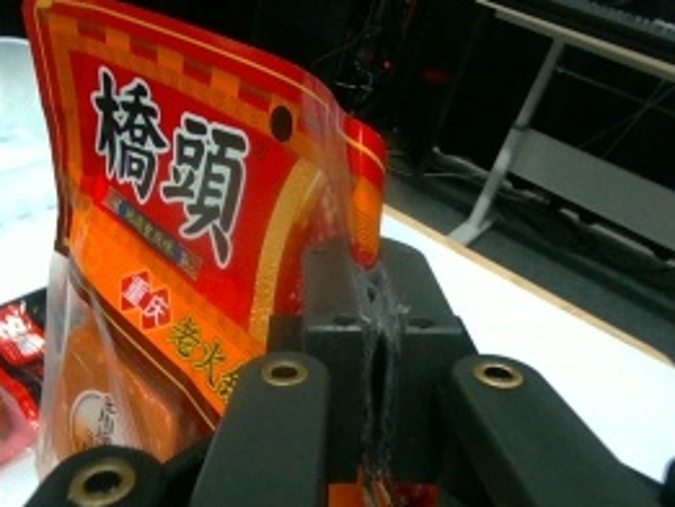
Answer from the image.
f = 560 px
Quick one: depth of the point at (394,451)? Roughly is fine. The camera is 8 cm from the point at (394,451).
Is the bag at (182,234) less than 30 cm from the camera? yep
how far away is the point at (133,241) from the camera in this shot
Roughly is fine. Estimated at 14 cm.
